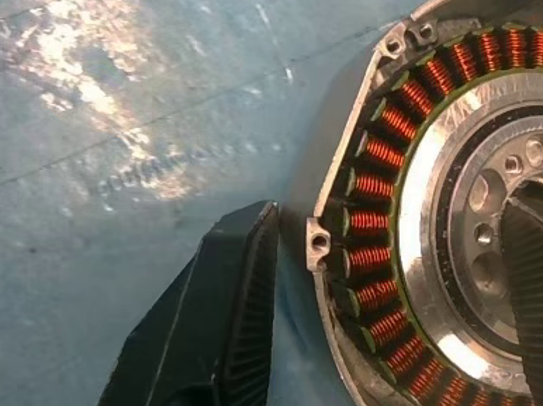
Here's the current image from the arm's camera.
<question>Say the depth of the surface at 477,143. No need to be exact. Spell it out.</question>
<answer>Ten centimetres</answer>
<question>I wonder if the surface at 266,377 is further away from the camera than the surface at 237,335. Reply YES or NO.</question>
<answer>YES</answer>
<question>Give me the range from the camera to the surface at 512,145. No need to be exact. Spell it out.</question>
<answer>Ten centimetres</answer>
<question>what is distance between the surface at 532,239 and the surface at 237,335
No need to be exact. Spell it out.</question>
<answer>Five centimetres</answer>
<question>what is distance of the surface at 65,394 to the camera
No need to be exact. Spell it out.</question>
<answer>Eleven centimetres</answer>
